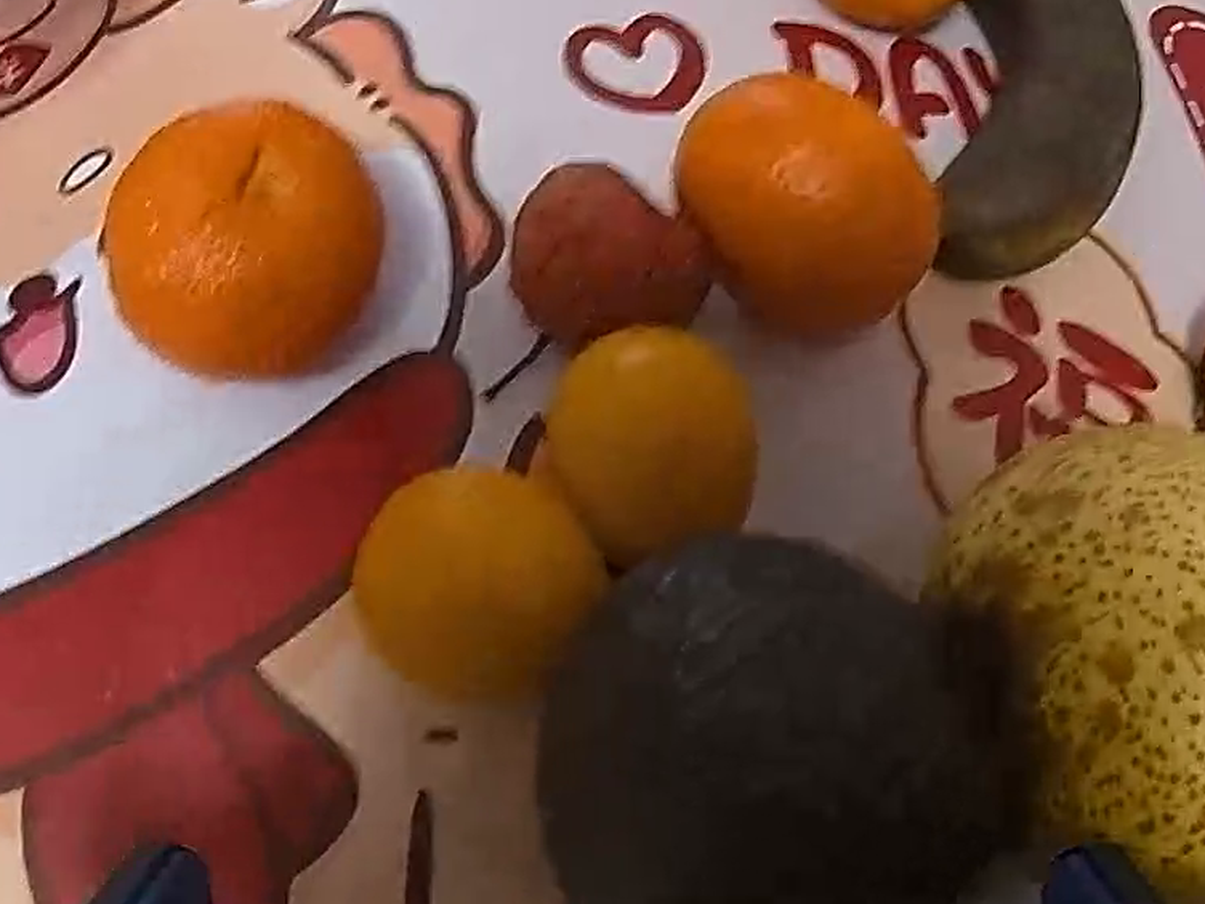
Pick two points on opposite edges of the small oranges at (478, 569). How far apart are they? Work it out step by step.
Physical size ≈ 3.3 cm
Opposite edges: (407, 680), (539, 477)
Size in pixels = √((539 - 407)² + (680 - 477)²) = 242 px
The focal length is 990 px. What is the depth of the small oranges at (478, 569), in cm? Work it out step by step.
Depth = focal length × physical size / size in pixels = 990 × 3.3 / 242 = 13.5 cm
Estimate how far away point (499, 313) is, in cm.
16.6
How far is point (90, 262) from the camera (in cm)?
15.8
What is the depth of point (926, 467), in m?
0.171
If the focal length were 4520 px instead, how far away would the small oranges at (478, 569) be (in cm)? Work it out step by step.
Depth = focal length × physical size / size in pixels = 4520 × 3.3 / 242 = 61.6 cm
